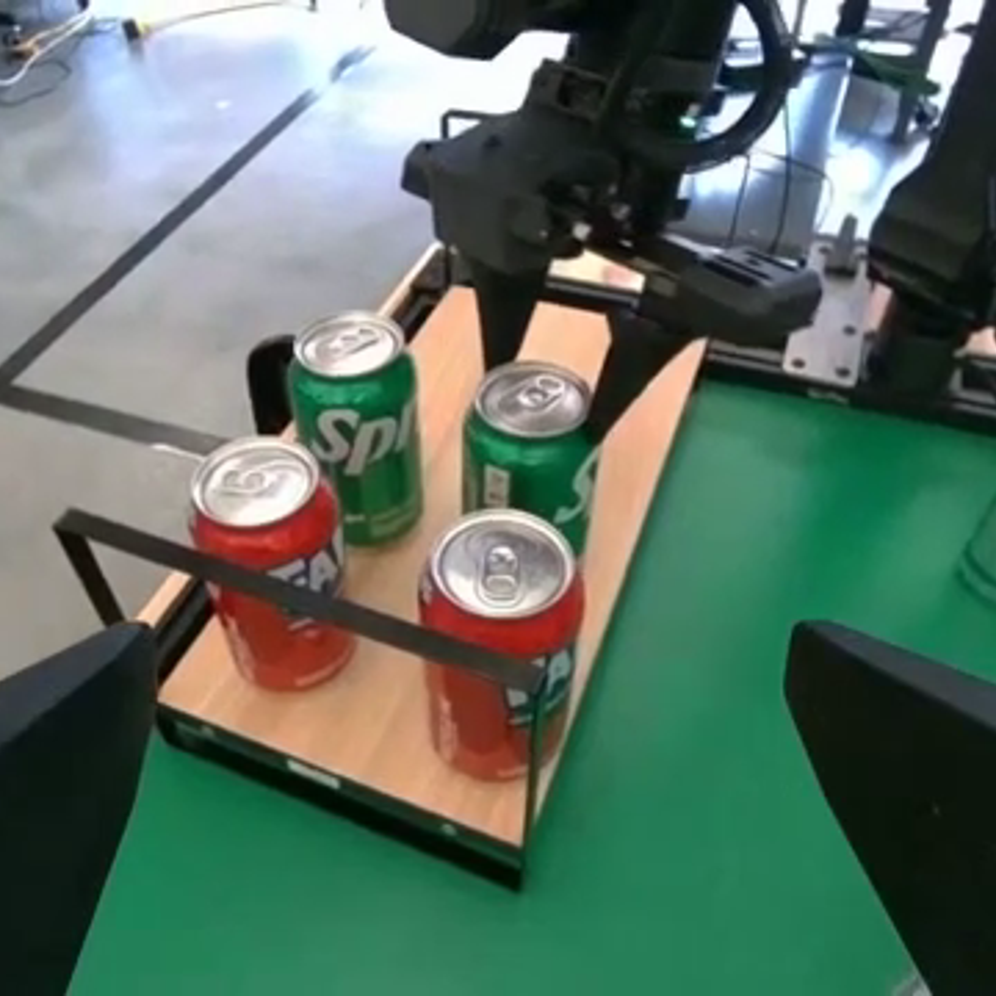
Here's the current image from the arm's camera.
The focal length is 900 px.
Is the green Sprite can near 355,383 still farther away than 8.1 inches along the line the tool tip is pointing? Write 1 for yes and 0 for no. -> 1
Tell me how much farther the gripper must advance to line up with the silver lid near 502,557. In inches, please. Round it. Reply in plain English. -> The silver lid near 502,557: 9 inches.
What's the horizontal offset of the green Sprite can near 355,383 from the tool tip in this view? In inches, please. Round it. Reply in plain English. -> 1 inch to the left.
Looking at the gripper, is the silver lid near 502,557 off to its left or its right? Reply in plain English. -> Right!
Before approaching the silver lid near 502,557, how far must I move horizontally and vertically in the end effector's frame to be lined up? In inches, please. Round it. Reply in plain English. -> Move 1 inch right and 3 inches down.
